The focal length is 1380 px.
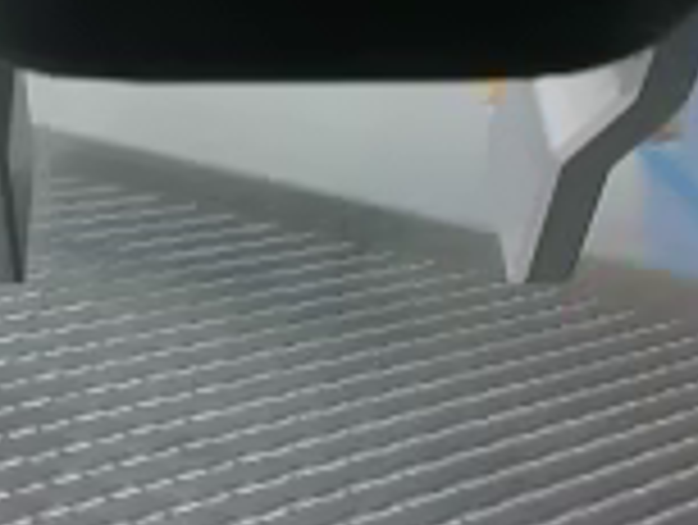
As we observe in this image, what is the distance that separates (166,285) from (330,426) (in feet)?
0.373

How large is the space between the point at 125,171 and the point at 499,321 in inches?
8.00

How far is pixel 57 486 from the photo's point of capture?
1.485 feet

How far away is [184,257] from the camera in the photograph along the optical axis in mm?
630

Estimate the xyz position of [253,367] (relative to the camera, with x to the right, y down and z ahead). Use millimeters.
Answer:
(-38, 42, 555)

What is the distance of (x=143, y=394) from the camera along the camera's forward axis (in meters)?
0.517

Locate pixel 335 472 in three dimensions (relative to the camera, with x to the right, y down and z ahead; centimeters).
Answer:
(-0.5, 7.5, 50.3)

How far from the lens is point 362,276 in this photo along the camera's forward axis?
0.662m

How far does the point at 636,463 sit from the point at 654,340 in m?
0.122

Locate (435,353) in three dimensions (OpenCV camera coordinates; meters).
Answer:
(0.036, 0.039, 0.607)

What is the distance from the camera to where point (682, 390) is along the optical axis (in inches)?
25.06

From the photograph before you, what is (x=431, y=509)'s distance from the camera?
0.499 m

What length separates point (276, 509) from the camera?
18.66 inches

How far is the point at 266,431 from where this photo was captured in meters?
0.516

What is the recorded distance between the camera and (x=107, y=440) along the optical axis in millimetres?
484
